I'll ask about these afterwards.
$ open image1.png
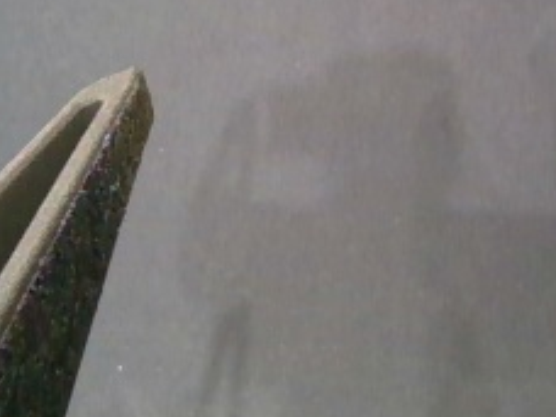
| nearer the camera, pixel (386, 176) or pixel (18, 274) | pixel (18, 274) |
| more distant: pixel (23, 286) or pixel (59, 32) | pixel (59, 32) |
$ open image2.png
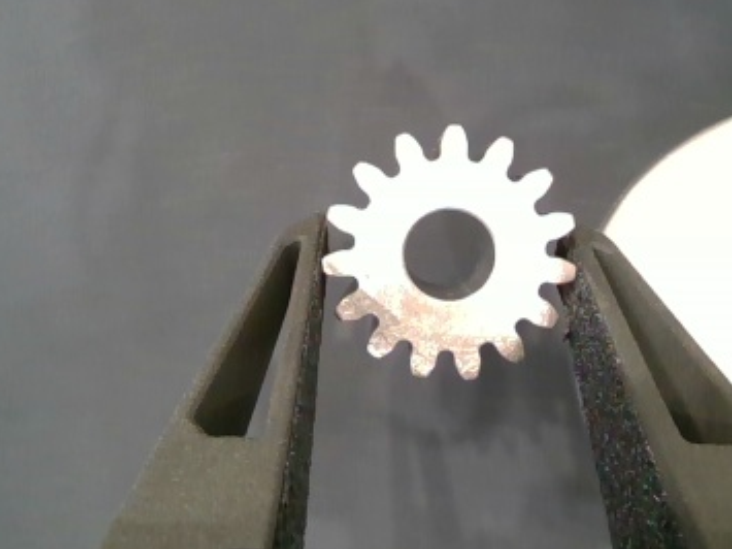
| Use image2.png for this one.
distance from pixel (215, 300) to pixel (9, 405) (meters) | 0.072 |
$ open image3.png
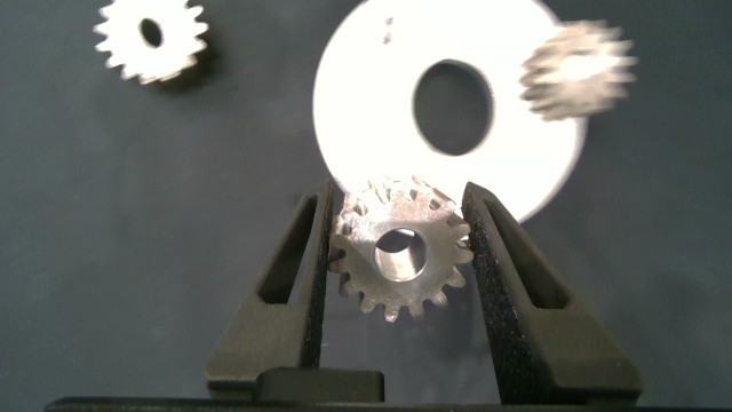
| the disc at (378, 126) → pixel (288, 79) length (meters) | 0.052 |
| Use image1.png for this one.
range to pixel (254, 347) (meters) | 0.231 |
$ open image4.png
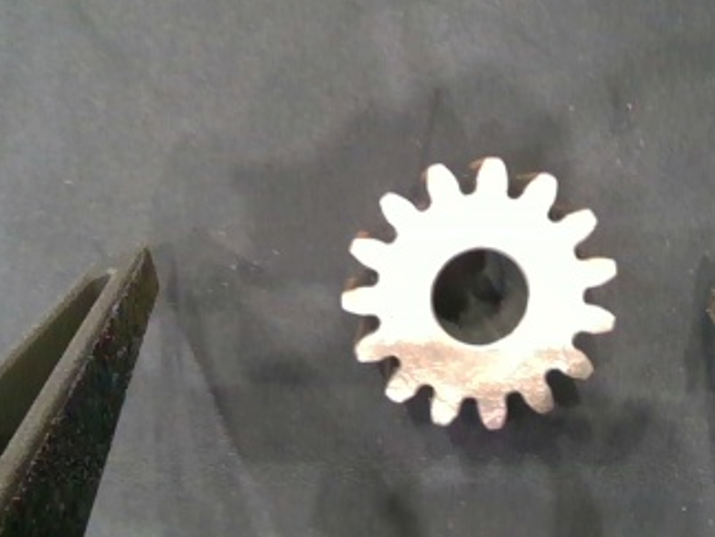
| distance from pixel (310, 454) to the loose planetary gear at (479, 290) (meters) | 0.047 |
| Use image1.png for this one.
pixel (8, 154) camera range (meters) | 0.257 |
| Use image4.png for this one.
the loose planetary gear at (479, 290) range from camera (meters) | 0.135 |
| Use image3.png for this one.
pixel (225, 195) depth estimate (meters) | 0.192 |
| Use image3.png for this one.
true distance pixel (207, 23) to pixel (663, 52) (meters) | 0.251 |
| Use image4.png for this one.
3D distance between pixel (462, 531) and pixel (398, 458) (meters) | 0.020 |
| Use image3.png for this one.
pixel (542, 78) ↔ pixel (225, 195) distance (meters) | 0.165 |
